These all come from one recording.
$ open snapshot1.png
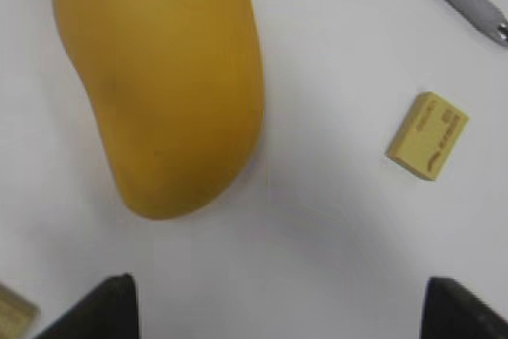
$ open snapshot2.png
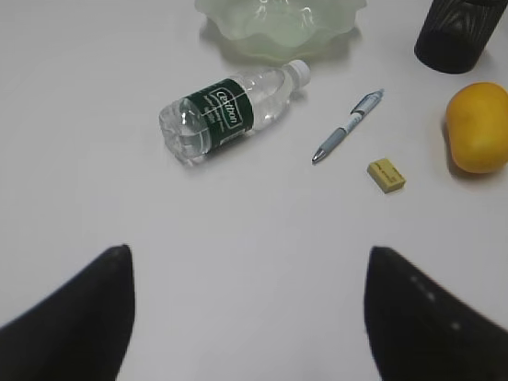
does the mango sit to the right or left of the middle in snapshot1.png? left
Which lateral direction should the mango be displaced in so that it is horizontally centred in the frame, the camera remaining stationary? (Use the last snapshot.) left
